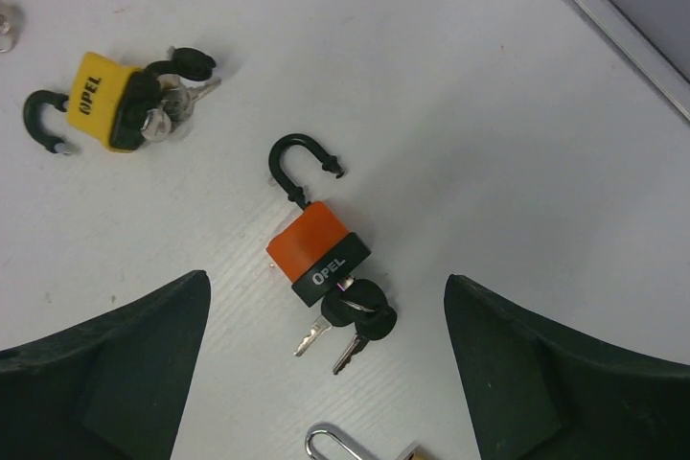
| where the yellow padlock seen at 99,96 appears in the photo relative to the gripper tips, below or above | above |
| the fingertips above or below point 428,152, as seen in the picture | below |
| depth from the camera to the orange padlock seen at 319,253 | 226 mm |
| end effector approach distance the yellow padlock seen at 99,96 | 119 mm |
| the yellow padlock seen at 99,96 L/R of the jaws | left |
